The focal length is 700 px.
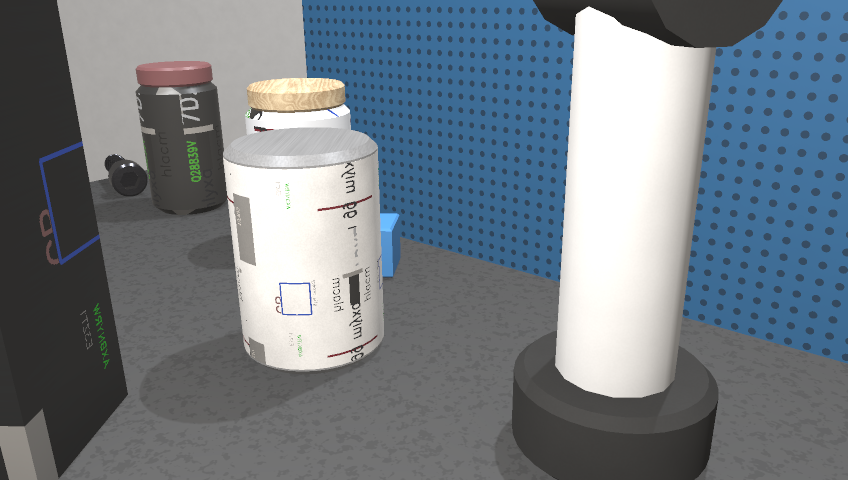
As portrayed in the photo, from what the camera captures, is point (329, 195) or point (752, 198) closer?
point (329, 195)

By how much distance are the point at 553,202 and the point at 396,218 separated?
278mm

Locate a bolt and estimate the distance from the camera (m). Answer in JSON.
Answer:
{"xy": [125, 175], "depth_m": 0.645}

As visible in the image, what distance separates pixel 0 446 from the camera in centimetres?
25.6

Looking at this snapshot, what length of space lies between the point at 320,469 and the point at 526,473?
81 mm

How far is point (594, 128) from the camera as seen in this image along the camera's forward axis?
0.23m

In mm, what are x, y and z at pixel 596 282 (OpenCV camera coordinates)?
(61, 15, 250)

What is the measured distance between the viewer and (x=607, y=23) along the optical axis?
0.729 ft

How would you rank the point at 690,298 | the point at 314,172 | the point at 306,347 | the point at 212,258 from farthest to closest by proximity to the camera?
the point at 690,298
the point at 212,258
the point at 306,347
the point at 314,172

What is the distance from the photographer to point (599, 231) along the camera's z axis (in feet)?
0.80

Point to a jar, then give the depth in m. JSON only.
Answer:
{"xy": [182, 136], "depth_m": 0.565}

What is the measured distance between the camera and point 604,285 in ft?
0.82

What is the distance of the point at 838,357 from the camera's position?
56.7cm

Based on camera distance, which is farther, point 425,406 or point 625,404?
point 425,406

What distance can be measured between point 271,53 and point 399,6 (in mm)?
2922

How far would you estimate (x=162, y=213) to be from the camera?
1.957ft

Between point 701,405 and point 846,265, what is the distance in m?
0.37

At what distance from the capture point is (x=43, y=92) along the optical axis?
26.2 centimetres

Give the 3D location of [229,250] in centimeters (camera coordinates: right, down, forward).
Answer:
(-14.2, 0.8, 51.1)
